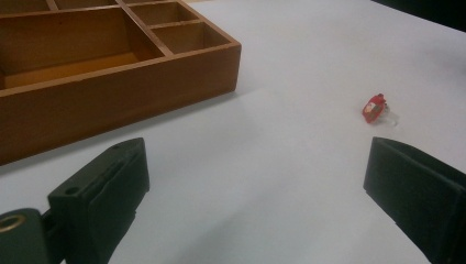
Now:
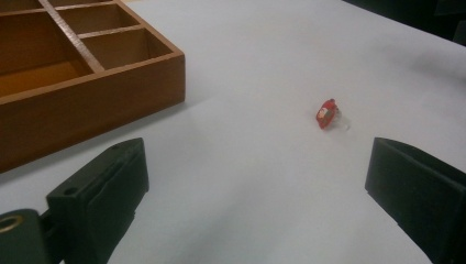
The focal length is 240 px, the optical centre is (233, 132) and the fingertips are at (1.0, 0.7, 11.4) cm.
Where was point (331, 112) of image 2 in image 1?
[380, 106]
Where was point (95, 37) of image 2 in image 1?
[162, 28]
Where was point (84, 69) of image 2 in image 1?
[150, 55]
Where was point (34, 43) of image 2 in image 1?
[107, 34]
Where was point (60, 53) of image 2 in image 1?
[126, 44]
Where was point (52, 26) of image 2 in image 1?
[122, 20]
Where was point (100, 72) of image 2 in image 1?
[170, 55]
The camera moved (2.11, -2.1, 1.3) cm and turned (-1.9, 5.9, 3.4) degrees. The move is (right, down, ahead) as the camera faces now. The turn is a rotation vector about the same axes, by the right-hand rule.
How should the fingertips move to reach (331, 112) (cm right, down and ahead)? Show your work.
Same point in image 1: (380, 106)
Lens distortion: small
With the camera's turn undone = (380, 106) rotated by (1.9, -5.9, -3.4) degrees = (347, 92)
Disparity in y = 92 - 112 = -20 px
Pixels from centre = 92 - 132 = -40 px
Depth = (focal length × move down - pixels from centre × move ahead) / disparity = (240 × (-2.1) - (-40) × 1.3) / (-20) = (-504 - (-52)) / (-20) = -452 / (-20) = 22.6 cm
Right of the camera ≈ 9.4 cm
Down from the camera ≈ -1.9 cm
From the fingertips = (right, down, depth) - fingertips = (9.4, -1.9, 22.6) - (1.0, 0.7, 11.4) = (8.4, -2.6, 11.2) cm
If I closed now, would that point be between the fingertips? no
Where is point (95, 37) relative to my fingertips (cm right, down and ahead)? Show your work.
Same point in image 1: (162, 28)
Lens distortion: small
With the camera's turn undone = (162, 28) rotated by (1.9, -5.9, -3.4) degrees = (126, 20)
Disparity in x = 126 - 95 = 31 px
Pixels from centre = 126 - 233 = -107 px
Depth = (focal length × move right - pixels from centre × move ahead) / disparity = (240 × 2.11 - (-107) × 1.3) / 31 = (506.4 - (-139.1)) / 31 = 645.5 / 31 = 20.8 cm
Right of the camera ≈ -12.1 cm
Down from the camera ≈ -8.3 cm
From the fingertips = (right, down, depth) - fingertips = (-12.1, -8.3, 20.8) - (1.0, 0.7, 11.4) = (-13.1, -9.0, 9.4) cm
If I closed now, would that point be between the fingertips? no
